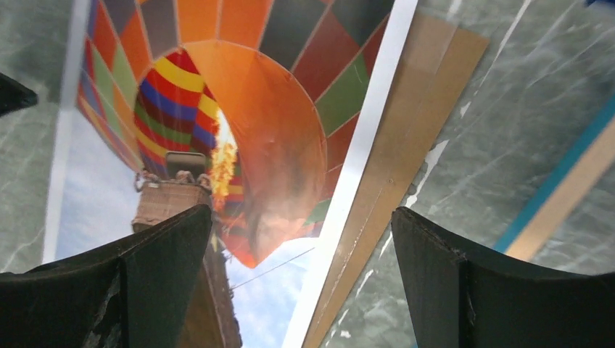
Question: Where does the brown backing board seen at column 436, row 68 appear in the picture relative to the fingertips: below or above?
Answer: In the picture, the brown backing board seen at column 436, row 68 is above the fingertips.

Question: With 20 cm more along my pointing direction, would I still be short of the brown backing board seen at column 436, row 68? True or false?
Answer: false

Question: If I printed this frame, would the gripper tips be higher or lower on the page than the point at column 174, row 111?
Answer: In the frame, the gripper tips appear lower than the point at column 174, row 111.

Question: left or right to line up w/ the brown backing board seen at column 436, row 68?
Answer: Should be right.

